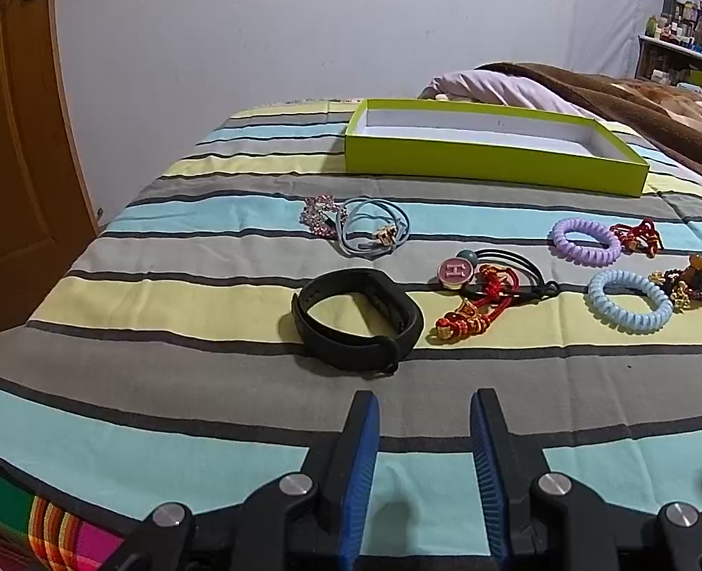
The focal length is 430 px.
Q: What's the straight distance from the surface at (107, 521) over to the surface at (366, 285) in centimetres?
A: Roughly 17.0 cm.
Q: How far is the surface at (405, 250) from the surface at (160, 271) in centimetres?
A: Roughly 15.8 cm.
Q: please estimate depth for the surface at (160, 271)
I need it in centimetres.
A: Roughly 25.5 cm.
Q: Which is further into the scene, the surface at (366, 285) or the surface at (357, 367)?
A: The surface at (366, 285).
Q: How far does the surface at (565, 24) sit from the surface at (414, 363) in centimetres?
A: Roughly 206.0 cm.
Q: For the surface at (414, 363) and the surface at (405, 250), which is farther from the camera?
A: The surface at (405, 250).
Q: Which has the lower depth value, the surface at (107, 521) or the surface at (565, 24)?
A: The surface at (107, 521).
